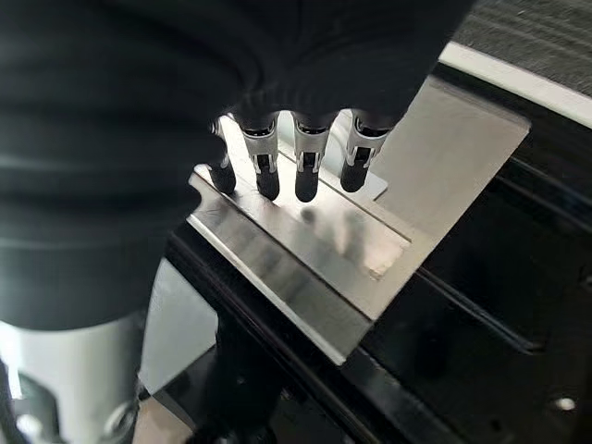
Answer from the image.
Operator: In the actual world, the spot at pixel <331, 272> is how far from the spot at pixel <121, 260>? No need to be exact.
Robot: Approx. 12 cm.
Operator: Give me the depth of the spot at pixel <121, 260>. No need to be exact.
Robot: Approx. 5 cm.
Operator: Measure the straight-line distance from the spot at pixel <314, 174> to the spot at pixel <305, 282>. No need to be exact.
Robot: Approx. 6 cm.
